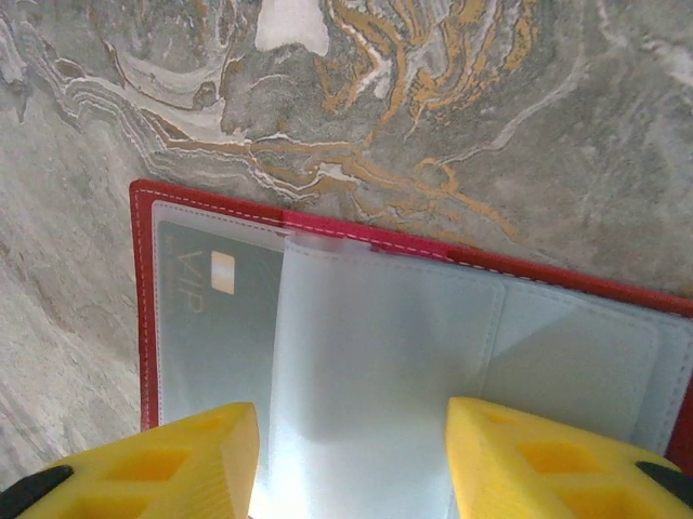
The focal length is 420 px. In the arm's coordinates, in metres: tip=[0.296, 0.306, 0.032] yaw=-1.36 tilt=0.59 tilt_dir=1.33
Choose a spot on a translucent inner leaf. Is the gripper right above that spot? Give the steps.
Translucent inner leaf: pixel (368, 378)
Spot straight below the gripper: (368, 404)
Gap right in the picture: about 0.000 m
Gap up in the picture: about 0.007 m
Picture right, in the arm's axes = (cos(yaw), sin(yaw)) = (cos(-1.36), sin(-1.36)) = (0.209, -0.978)
Picture up, in the arm's axes = (-sin(yaw), cos(yaw)) = (0.978, 0.209)
Move = gap right * picture right + gap up * picture up = 0.000 * (0.209, -0.978) + 0.007 * (0.978, 0.209) = (0.007, 0.001) m
New position = tip + move = (0.296, 0.306) + (0.007, 0.001) = (0.303, 0.307) m
Length of the move = sqrt(0.007^2 + 0.001^2) = 0.007 m
Lined up (within 0.02 m)? 0.007 < 0.02, so yes
